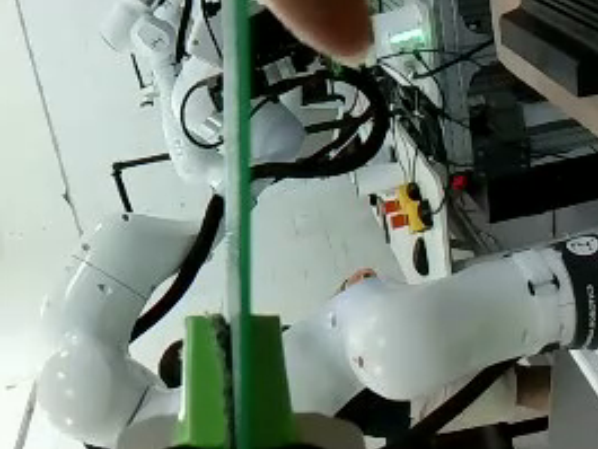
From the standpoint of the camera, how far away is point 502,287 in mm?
841

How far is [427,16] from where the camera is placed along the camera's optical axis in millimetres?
1828

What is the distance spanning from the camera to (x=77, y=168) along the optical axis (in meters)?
5.294

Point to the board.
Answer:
(238, 145)

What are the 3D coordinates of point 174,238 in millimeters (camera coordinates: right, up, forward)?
(-149, -17, 969)

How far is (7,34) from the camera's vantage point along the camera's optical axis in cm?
474.3

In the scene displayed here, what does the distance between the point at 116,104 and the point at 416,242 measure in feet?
10.971

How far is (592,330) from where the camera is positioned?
0.844 meters

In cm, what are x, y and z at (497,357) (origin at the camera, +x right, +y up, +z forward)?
(21.2, -14.3, 84.1)

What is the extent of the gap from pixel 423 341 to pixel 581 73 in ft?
1.021

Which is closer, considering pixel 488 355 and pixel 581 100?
pixel 581 100

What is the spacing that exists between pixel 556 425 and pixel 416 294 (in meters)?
0.581

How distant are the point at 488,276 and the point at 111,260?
420 mm

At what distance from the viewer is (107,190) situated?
543.3 centimetres

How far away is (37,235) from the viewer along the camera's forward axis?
17.899 ft

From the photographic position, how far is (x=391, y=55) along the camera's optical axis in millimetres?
1876
